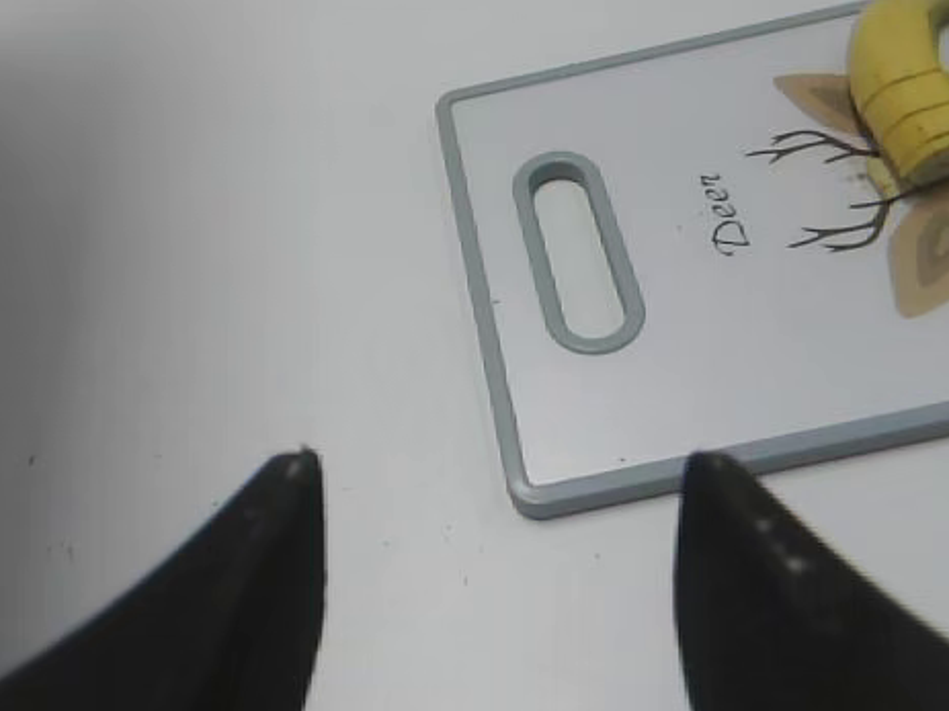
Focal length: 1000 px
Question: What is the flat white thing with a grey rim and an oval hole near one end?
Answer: It looks like a cutting board with a slot handle.

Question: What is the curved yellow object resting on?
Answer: On the white board with the deer design.

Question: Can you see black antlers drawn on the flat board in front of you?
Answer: Yes, you can.

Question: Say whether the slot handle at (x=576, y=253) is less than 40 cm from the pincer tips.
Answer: yep

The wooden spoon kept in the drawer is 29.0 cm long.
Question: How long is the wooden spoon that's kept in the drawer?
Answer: The wooden spoon is 29.0 cm long.

